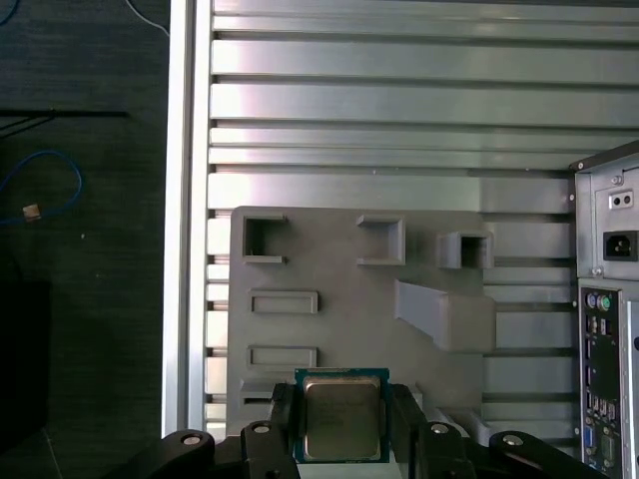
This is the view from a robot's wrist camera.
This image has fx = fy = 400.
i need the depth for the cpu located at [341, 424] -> 14.7 centimetres.
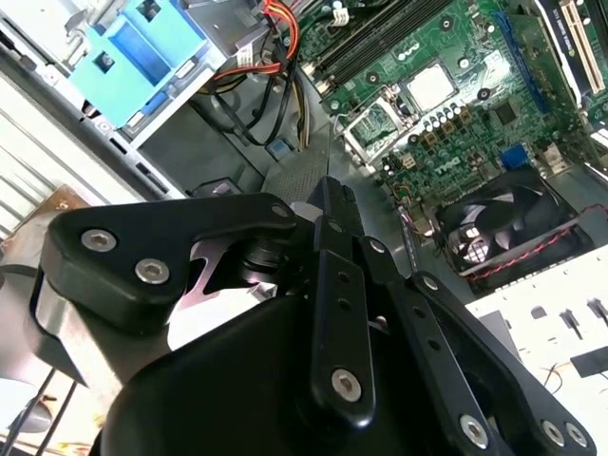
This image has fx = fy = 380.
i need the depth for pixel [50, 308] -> 7.6 centimetres.
